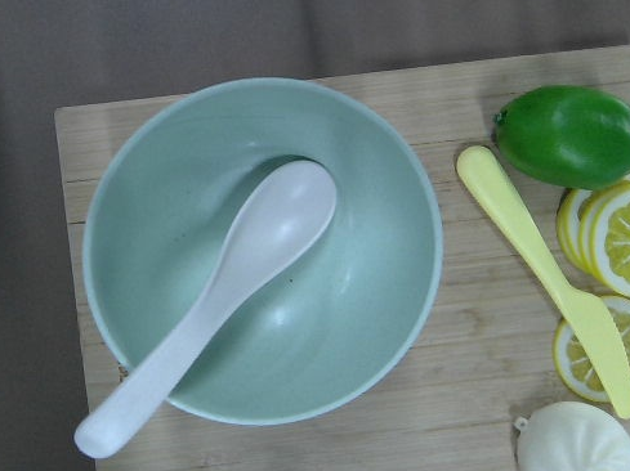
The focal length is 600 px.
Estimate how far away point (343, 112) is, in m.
0.22
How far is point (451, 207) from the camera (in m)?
0.33
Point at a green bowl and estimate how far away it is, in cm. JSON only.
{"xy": [333, 323], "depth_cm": 26.6}
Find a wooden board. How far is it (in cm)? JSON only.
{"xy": [430, 430], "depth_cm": 33.2}
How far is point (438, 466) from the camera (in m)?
0.33
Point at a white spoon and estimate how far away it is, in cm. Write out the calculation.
Location: (287, 211)
Opposite edges: (75, 439), (325, 171)
Apparent size = sqrt((325 - 75)**2 + (439 - 171)**2) = 367 px
Physical size ~ 14.7 cm
Distance from the camera = focal length * physical size / apparent size = 600 * 14.7 / 367 = 24.0 cm
